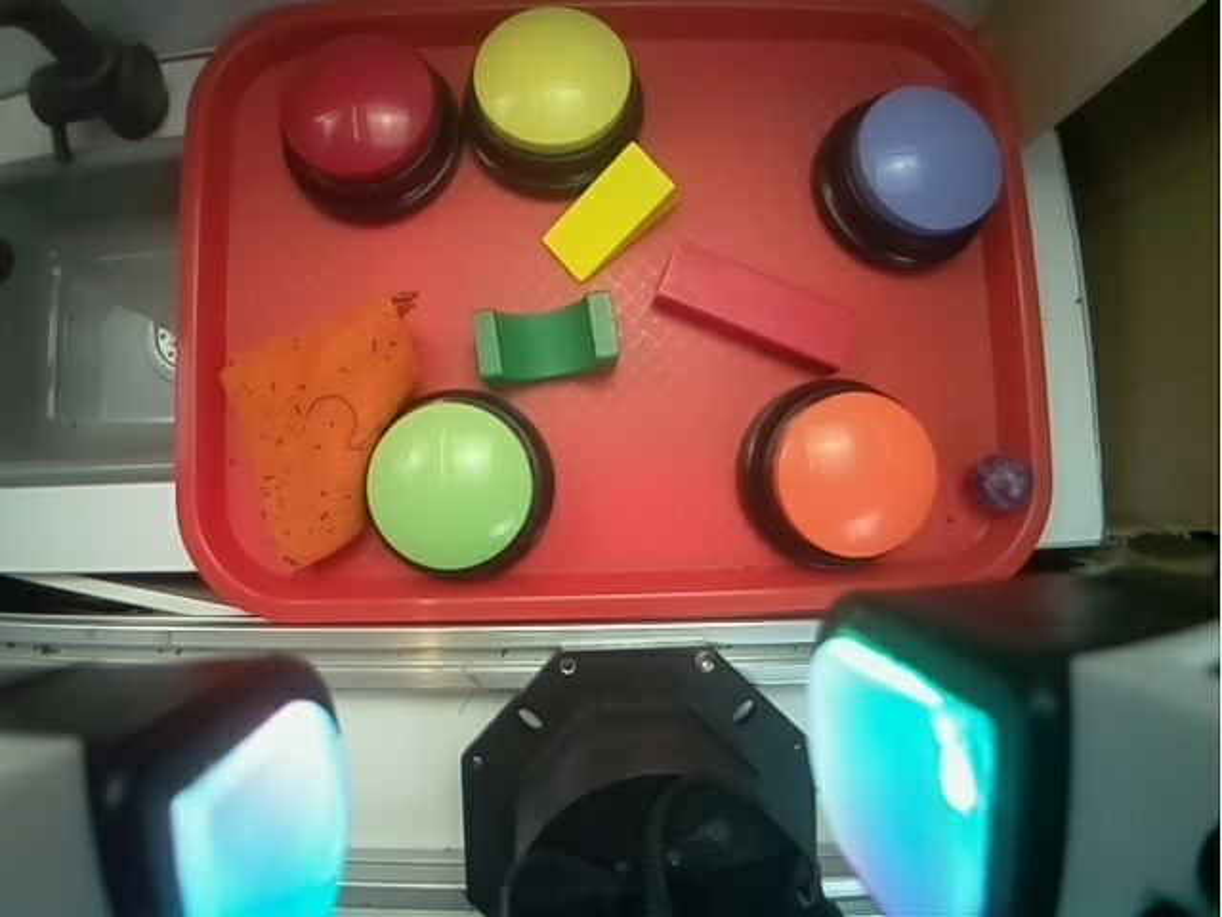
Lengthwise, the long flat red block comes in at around 9 cm.
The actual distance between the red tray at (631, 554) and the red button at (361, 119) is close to 23 cm.
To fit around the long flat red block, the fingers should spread 3 cm.
